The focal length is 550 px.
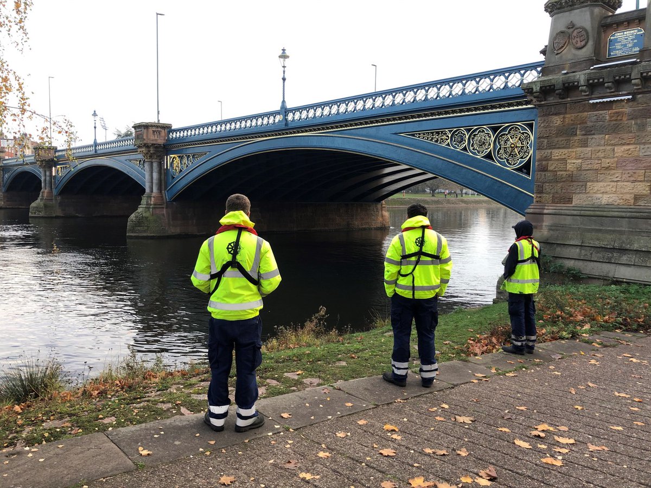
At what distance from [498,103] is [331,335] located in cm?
773

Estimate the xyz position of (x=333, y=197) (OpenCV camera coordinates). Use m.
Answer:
(0.56, -3.11, 36.84)

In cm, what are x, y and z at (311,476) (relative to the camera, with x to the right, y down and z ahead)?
(-8, 139, 329)

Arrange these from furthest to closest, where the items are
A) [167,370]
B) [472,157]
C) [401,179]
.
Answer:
[401,179], [472,157], [167,370]

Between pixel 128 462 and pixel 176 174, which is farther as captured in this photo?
pixel 176 174

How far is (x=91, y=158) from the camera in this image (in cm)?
3866

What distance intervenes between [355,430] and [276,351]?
153 inches

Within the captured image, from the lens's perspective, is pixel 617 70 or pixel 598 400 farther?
pixel 617 70

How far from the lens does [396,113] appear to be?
1647 cm

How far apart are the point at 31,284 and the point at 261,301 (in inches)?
584

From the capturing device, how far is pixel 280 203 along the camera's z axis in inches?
1374

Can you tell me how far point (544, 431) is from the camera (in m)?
4.04

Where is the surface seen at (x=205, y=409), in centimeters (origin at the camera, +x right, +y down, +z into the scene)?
(-97, 134, 447)

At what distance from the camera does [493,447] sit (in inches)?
147

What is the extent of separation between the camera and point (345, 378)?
542cm

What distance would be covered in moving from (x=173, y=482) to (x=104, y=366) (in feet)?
20.8

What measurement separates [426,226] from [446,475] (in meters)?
2.38

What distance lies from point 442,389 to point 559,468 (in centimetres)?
160

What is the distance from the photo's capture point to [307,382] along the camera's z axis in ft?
17.2

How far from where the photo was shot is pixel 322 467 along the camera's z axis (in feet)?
11.2

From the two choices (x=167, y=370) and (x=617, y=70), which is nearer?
(x=167, y=370)

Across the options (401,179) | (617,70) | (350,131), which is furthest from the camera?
(401,179)

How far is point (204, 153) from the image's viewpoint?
2786 cm
